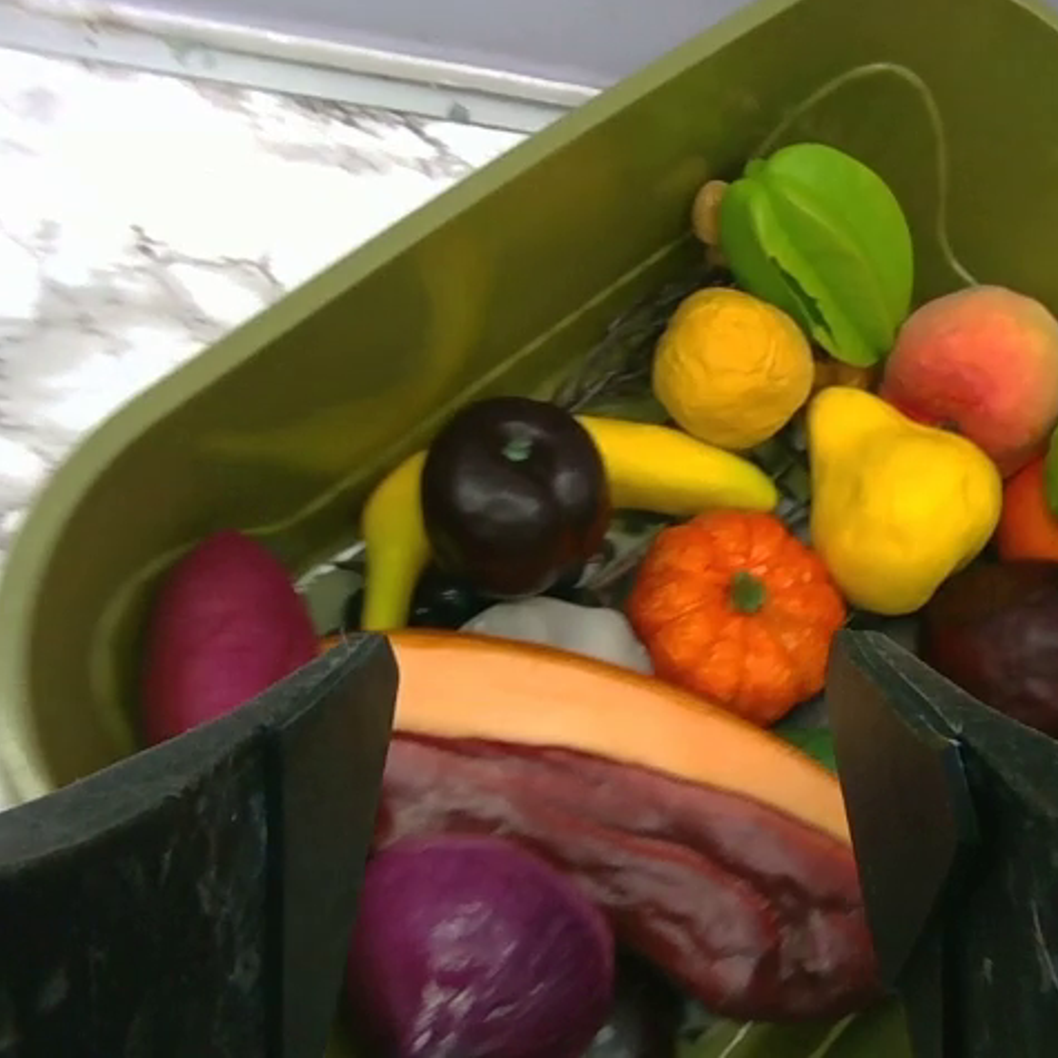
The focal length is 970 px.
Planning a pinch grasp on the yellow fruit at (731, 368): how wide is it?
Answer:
Roughly 5.7 cm.
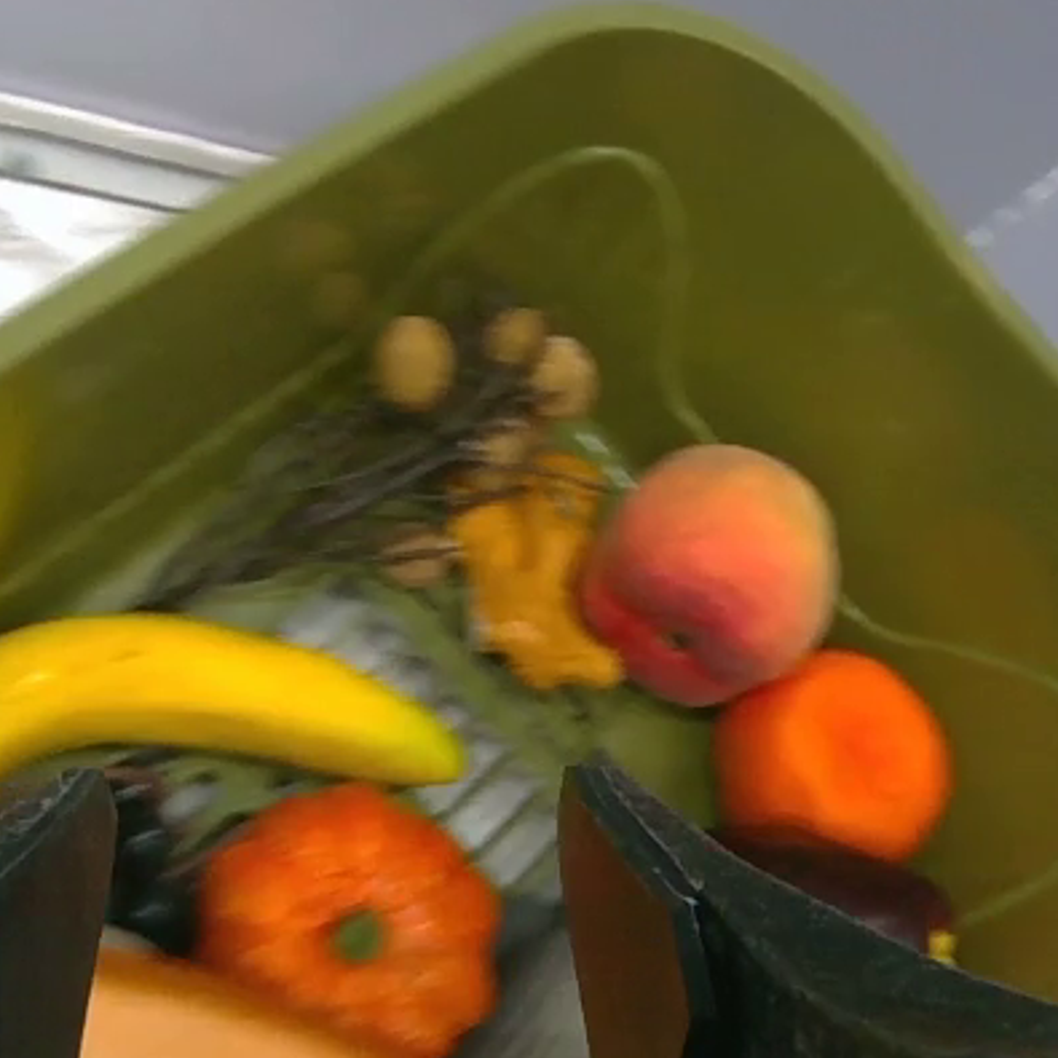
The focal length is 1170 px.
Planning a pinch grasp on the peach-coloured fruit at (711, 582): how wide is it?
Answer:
Roughly 7.4 cm.
